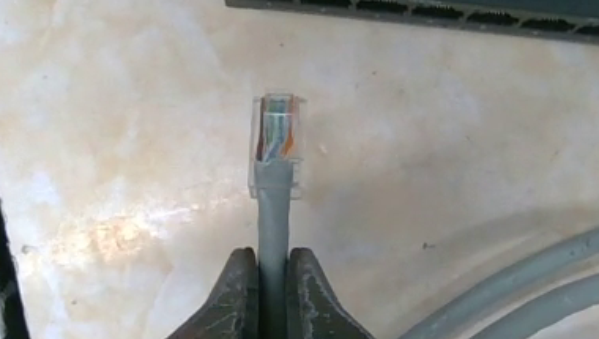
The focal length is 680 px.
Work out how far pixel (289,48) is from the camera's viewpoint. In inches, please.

7.4 in

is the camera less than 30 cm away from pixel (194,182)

Yes

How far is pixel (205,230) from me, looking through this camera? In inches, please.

7.2 in

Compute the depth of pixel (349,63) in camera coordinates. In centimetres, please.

18.7 cm

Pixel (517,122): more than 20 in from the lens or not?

No

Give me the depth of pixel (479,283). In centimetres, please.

18.3 cm

